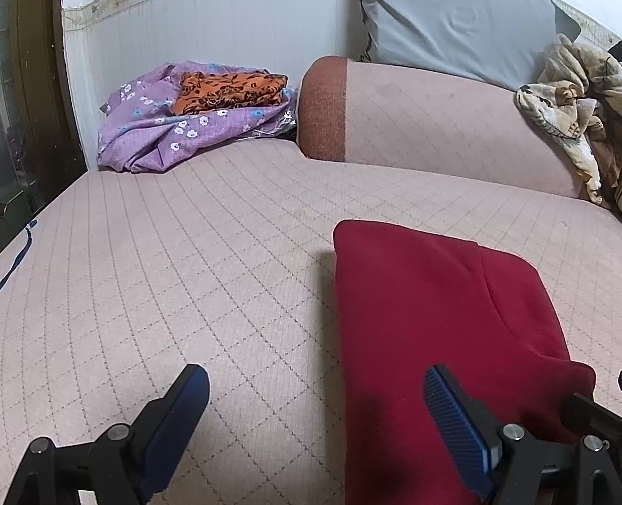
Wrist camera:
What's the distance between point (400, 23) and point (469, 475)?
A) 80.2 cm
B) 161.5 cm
A

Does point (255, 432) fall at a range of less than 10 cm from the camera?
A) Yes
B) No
B

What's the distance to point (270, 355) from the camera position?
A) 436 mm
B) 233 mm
B

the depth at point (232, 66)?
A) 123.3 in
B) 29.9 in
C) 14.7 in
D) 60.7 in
B

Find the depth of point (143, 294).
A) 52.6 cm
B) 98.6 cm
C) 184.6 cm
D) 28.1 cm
D

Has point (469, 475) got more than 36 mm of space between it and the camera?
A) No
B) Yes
B

